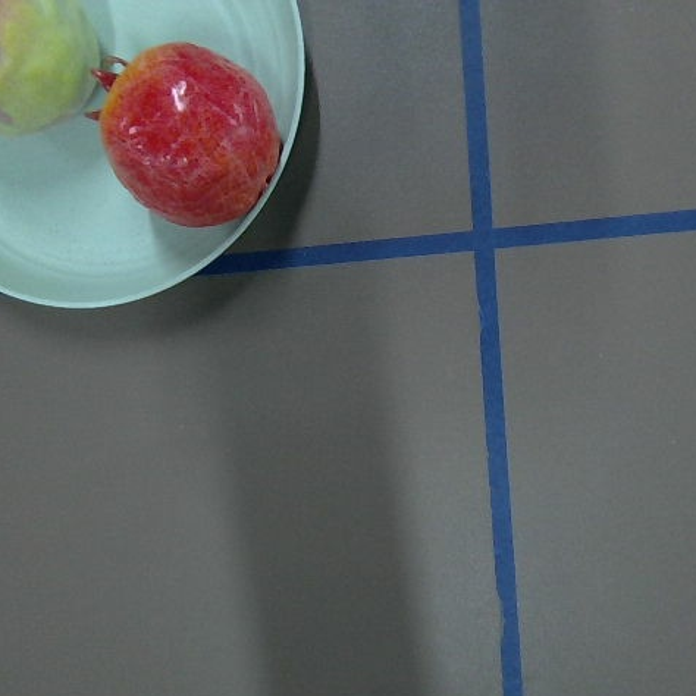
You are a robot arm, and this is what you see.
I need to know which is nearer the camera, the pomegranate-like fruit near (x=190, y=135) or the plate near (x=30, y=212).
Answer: the pomegranate-like fruit
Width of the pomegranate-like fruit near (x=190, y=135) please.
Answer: 7.4 centimeters
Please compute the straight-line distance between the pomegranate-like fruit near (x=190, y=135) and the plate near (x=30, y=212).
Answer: 13.1 centimeters
